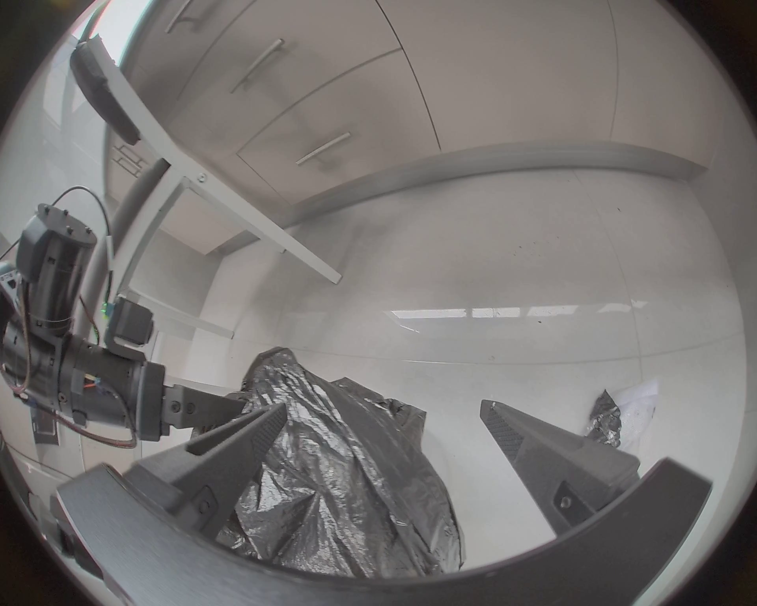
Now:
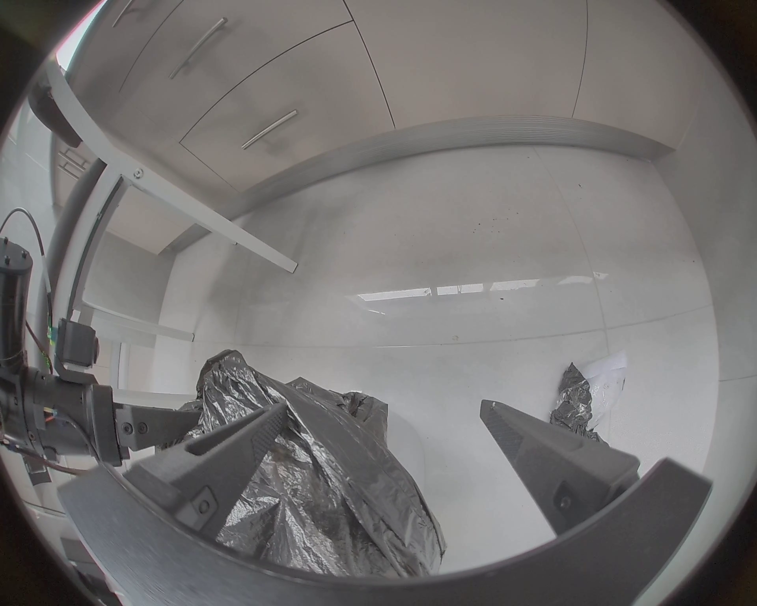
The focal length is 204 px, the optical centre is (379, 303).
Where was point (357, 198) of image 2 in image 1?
[402, 217]
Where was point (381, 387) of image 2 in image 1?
[415, 400]
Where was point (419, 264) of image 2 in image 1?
[460, 284]
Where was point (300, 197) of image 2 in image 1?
[347, 213]
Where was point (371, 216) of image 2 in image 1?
[415, 235]
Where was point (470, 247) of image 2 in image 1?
[510, 270]
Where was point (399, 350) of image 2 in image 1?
[435, 366]
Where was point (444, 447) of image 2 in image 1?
[469, 467]
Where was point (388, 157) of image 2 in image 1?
[432, 179]
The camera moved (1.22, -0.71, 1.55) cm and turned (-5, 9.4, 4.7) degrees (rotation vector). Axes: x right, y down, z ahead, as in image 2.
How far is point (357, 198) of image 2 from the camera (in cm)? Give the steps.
In image 1: (402, 217)
Lens distortion: small
Without the rotation = (402, 217) rotated by (5, -9.4, -4.7) degrees = (361, 195)
Disparity in x = 361 - 357 = 4 px, too small to triangulate
Depth ≈ 45.8 cm
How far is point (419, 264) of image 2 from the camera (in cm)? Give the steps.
In image 1: (460, 284)
Lens distortion: small
Without the rotation = (460, 284) rotated by (5, -9.4, -4.7) degrees = (422, 262)
Disparity in x = 422 - 419 = 3 px, too small to triangulate
Depth ≈ 36.2 cm
